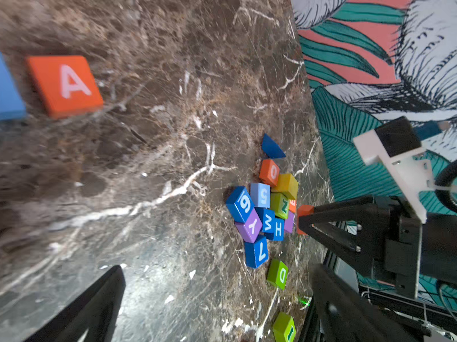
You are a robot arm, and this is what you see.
In this image, the green block at [278, 272] sits on the gripper's right.
The green block at [278, 272] lies ahead of the gripper tips, along the gripper axis, by 115 millimetres.
Depth-wise, along the approach, the pink block at [249, 228] lies in front of the fingers by 112 millimetres.
The left/right gap between the gripper fingers and the pink block at [249, 228] measures 39 millimetres right.
